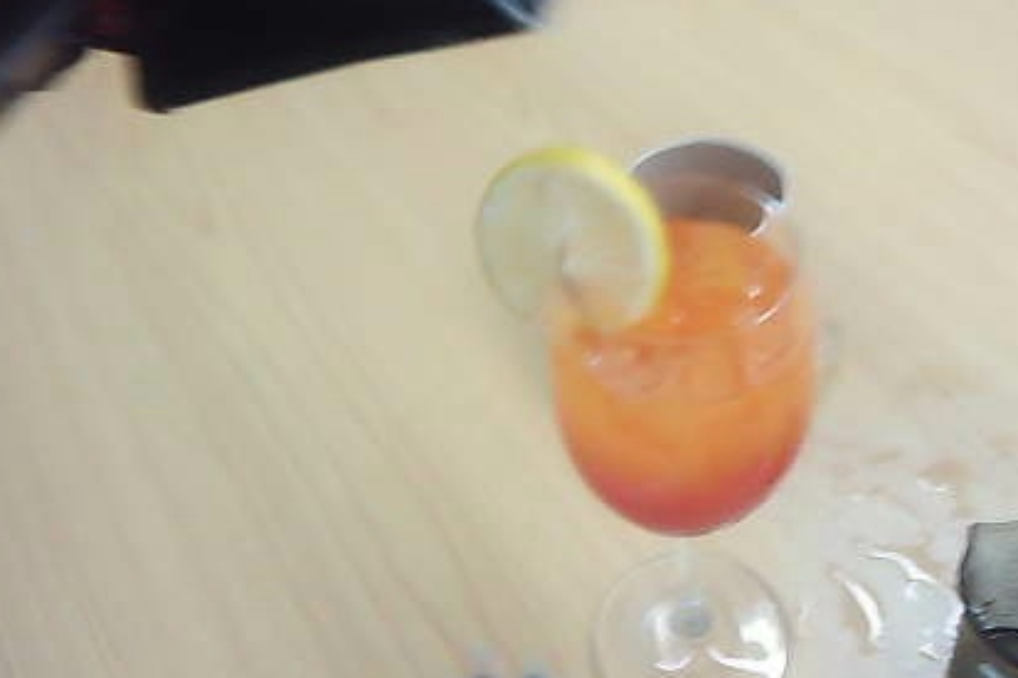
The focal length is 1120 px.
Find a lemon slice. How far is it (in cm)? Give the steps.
Pixel: (570, 230)
Edge pixels: (562, 297), (590, 151)
Size in the image = sqrt((590 - 562)**2 + (297 - 151)**2) = 149 px
Physical size ~ 4.0 cm
Distance = focal length * physical size / size in the image = 1120 * 4.0 / 149 = 30.1 cm
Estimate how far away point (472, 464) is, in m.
0.50
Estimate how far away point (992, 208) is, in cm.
59.6
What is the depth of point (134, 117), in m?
0.71
